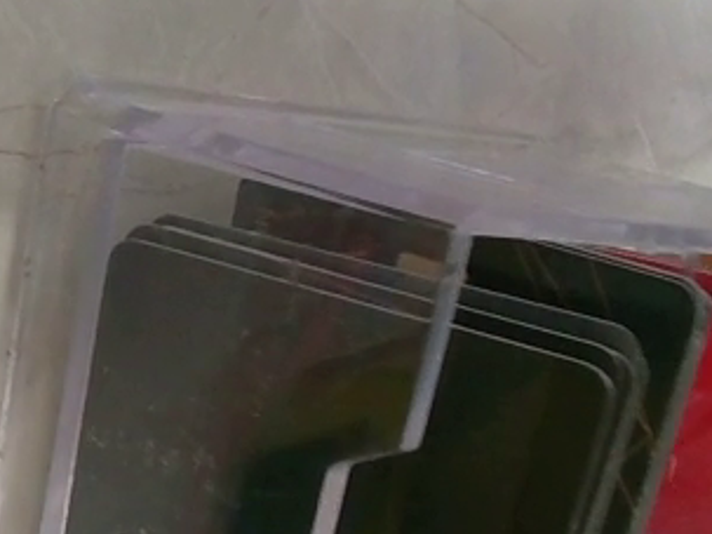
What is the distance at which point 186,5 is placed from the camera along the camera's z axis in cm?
10.9

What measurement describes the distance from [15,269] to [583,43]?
0.365 feet

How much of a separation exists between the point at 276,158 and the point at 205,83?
0.017 meters

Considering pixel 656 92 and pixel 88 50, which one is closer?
pixel 88 50

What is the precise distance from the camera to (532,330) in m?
0.094

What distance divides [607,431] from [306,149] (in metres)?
0.058

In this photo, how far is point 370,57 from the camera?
0.436 ft

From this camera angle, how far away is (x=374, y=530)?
0.310ft

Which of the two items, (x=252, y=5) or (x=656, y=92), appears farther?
(x=656, y=92)

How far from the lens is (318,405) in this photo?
9.2cm

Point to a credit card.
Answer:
(215, 426)

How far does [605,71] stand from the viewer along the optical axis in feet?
0.581

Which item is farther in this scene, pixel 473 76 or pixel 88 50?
pixel 473 76

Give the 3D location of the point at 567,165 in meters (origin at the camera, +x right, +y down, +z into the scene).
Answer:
(0.039, -0.019, 0.178)

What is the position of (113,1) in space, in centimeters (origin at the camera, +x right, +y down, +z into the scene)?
(-2.7, -3.0, 10.1)

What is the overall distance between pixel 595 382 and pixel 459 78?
0.070 meters

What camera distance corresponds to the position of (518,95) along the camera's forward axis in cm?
16.1

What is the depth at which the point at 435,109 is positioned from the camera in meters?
0.147
